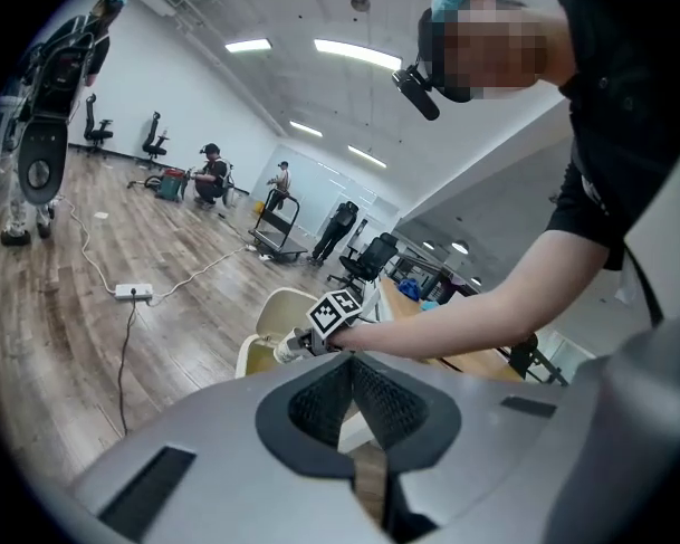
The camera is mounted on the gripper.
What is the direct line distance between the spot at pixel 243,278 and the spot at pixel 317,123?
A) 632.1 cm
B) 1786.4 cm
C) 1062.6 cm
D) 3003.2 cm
A

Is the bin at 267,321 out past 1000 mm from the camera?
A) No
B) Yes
A

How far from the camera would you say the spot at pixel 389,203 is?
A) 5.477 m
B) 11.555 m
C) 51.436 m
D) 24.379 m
A

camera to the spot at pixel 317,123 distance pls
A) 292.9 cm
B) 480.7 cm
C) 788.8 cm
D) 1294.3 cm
B

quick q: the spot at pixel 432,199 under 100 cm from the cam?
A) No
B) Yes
A

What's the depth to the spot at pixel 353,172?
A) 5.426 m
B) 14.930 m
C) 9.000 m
A

